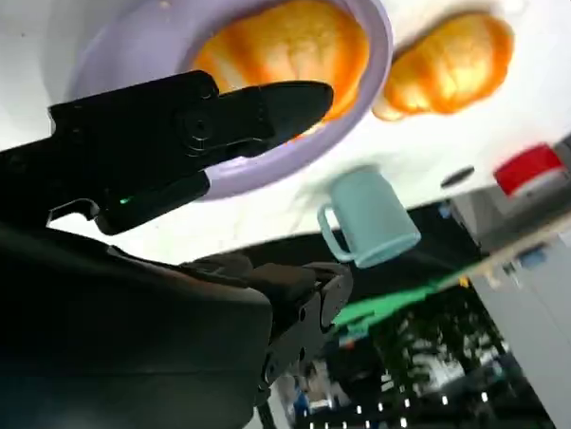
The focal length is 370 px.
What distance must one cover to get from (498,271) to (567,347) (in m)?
0.513

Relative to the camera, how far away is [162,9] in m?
0.173

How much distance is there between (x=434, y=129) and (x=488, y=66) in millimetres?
156

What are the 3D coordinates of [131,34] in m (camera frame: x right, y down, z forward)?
(-0.074, -0.087, 0.176)

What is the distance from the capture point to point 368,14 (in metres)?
0.199

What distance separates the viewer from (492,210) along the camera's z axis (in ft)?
6.164

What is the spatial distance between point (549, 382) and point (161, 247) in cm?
264.3

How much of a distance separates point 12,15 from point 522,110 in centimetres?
50.5

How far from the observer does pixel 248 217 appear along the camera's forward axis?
1.398 feet

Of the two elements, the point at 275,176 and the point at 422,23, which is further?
the point at 275,176

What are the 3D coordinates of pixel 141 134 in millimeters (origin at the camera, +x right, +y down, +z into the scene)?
(-30, -17, 76)

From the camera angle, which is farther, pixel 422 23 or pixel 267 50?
pixel 422 23

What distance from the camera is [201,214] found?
37.3 cm

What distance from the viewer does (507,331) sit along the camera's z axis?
2.333 metres

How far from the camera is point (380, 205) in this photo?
40.8 cm

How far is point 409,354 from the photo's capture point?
13.134 feet

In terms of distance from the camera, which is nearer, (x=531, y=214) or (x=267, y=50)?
(x=267, y=50)

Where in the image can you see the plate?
[101,53]
